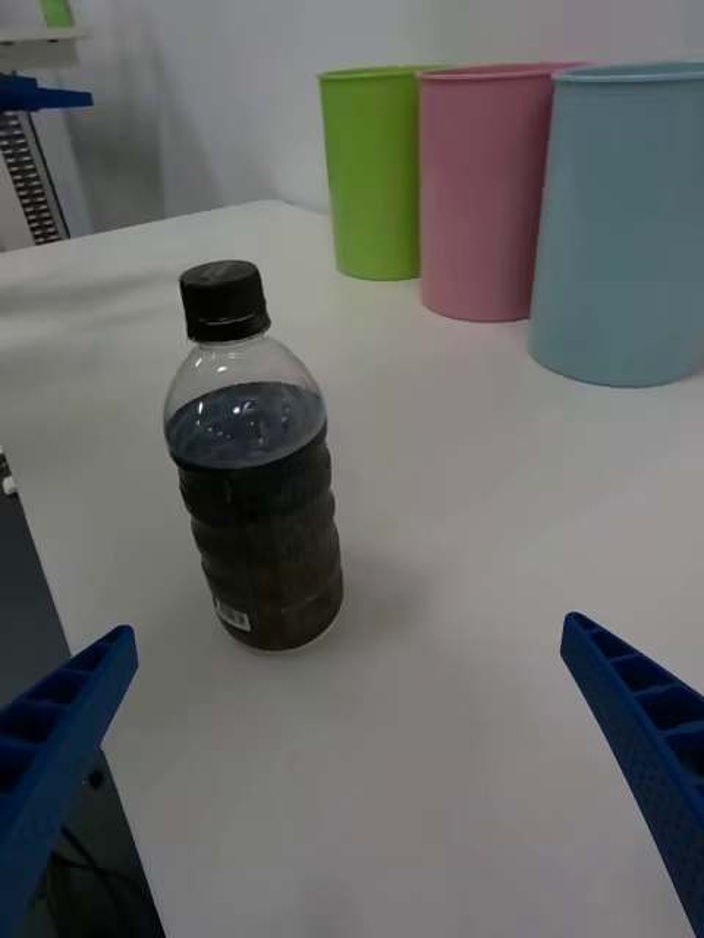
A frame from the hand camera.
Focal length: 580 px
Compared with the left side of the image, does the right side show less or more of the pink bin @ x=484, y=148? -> more
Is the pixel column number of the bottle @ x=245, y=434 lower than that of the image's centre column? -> yes
